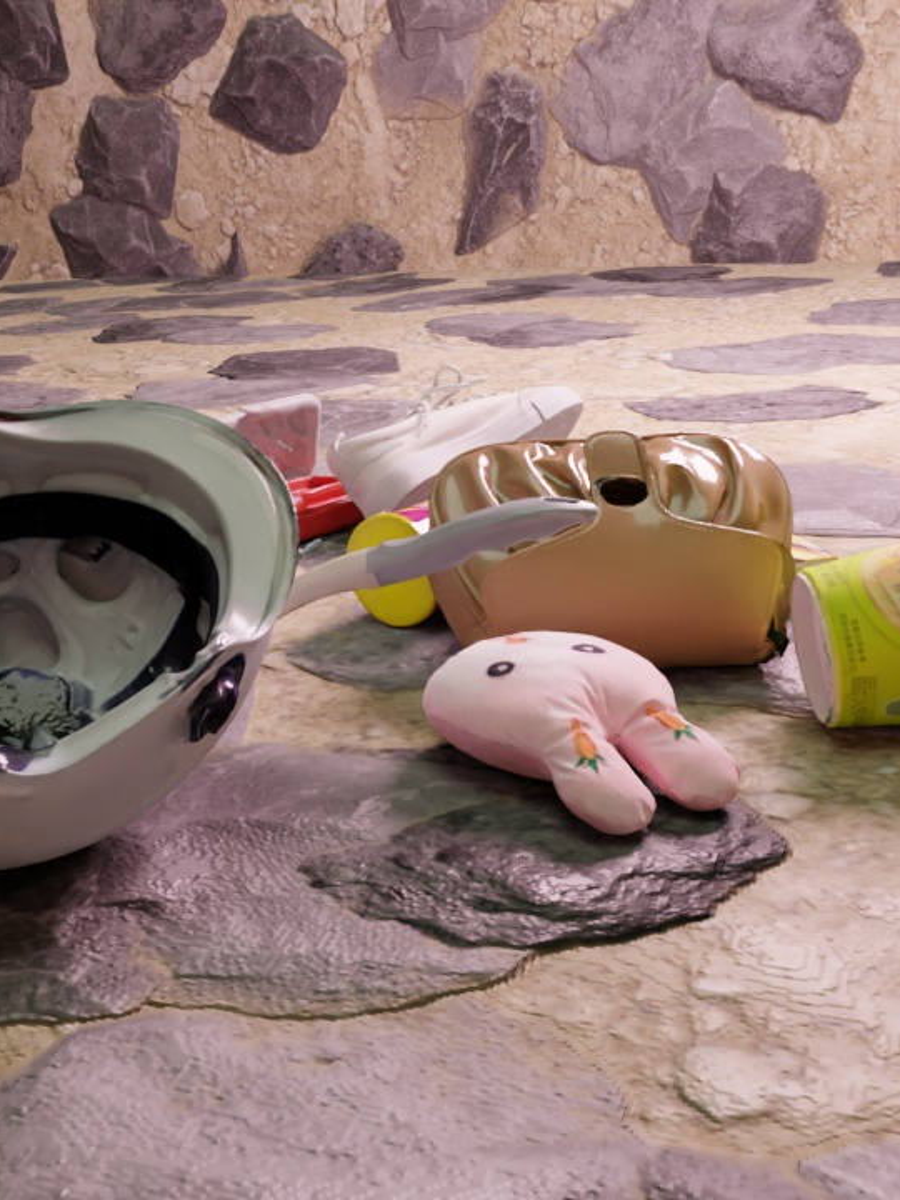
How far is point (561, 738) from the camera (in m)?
0.699
